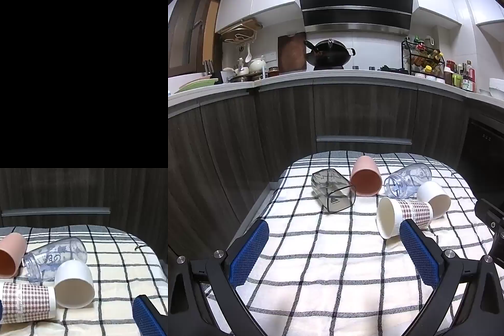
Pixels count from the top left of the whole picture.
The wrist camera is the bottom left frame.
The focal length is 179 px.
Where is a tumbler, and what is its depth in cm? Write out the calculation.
Location: (56, 258)
Opposite edges: (27, 271), (85, 247)
Span in pixels = √((85 − 27)² + (271 − 247)²) = 63 px
Physical span ≈ 12.4 cm
Depth = focal length × physical span / span in pixels = 179 × 12.4 / 63 = 35.2 cm
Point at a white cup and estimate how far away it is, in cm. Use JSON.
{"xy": [75, 284], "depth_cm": 27.2}
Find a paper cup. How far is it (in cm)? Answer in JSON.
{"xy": [25, 301], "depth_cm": 24.3}
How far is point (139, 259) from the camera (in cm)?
41.7
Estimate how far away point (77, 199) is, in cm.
89.4
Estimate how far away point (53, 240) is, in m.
0.507
